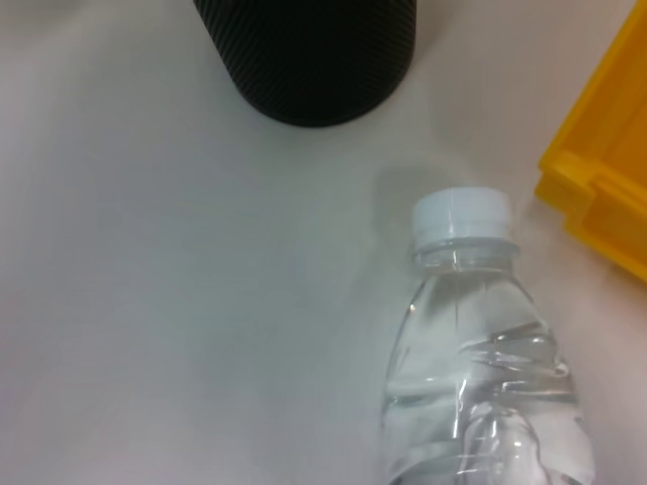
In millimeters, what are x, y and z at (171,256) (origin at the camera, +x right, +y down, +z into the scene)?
(-62, 5, 238)

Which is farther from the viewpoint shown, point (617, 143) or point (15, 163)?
point (15, 163)

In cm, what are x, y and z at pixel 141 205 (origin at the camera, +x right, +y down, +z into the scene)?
(-7.6, -1.6, 24.5)

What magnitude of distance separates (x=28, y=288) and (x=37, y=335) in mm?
20

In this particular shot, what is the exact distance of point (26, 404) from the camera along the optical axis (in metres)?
0.23

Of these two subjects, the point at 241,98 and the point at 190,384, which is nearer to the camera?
the point at 190,384

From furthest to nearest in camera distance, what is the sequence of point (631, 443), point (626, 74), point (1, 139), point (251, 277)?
point (1, 139) > point (251, 277) > point (631, 443) > point (626, 74)

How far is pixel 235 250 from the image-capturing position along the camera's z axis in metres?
0.24

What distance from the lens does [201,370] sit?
0.736 ft

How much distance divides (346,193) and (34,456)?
5.86 inches

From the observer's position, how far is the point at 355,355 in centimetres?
22.0

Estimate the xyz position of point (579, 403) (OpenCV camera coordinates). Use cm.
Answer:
(8.3, 5.3, 20.7)

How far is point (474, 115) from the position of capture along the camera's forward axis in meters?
0.24

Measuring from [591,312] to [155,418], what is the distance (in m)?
0.16

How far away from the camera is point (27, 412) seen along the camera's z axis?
0.746ft

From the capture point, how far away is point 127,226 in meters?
0.24

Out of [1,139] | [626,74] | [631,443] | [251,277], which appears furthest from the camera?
[1,139]

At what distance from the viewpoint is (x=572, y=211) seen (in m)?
0.19

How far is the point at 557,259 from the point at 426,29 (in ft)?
0.35

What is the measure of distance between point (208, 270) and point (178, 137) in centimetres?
5.8

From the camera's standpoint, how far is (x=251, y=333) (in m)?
0.23

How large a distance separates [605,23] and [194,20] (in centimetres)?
16.9
